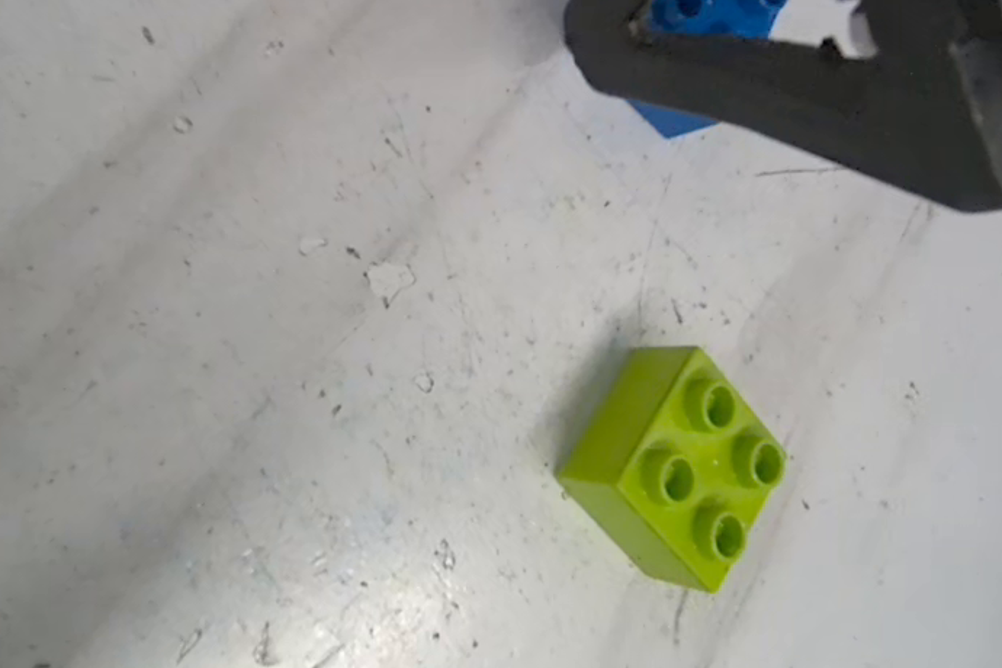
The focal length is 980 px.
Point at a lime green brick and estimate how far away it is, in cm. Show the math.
Pixel: (678, 469)
Edges: (625, 552), (730, 383)
Span in pixels = sqrt((730 - 625)^2 + (552 - 383)^2) = 199 px
Actual span ≈ 3.5 cm
Distance from the camera = focal length * actual span / span in pixels = 980 * 3.5 / 199 = 17.2 cm
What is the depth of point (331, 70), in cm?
16.9
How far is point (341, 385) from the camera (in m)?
0.168
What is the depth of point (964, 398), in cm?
25.1
